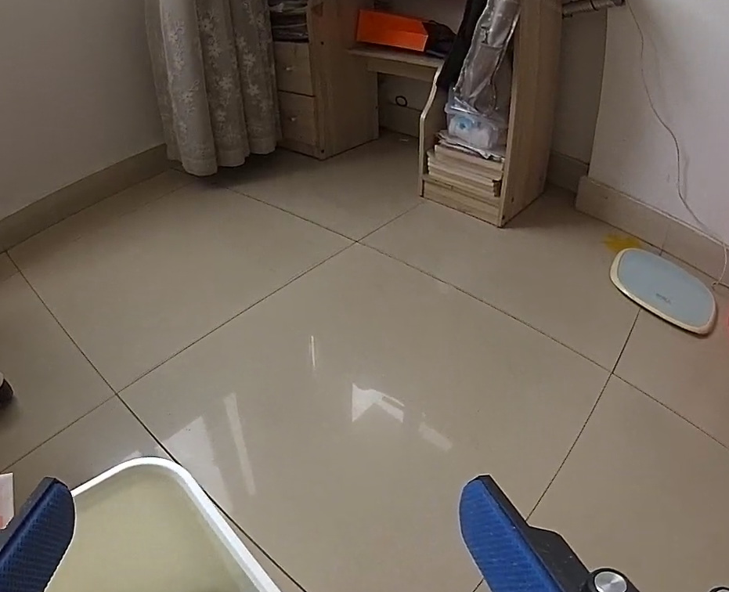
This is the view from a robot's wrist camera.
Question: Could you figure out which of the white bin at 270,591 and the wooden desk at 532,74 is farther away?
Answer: The wooden desk.

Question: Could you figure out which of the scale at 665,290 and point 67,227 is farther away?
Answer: Point 67,227.

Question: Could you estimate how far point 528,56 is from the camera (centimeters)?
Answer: ~90.2 centimeters.

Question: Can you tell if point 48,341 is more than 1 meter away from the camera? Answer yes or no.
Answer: No.

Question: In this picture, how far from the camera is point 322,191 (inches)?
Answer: ~49.3 inches.

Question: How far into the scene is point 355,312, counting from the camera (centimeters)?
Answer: ~87.3 centimeters.

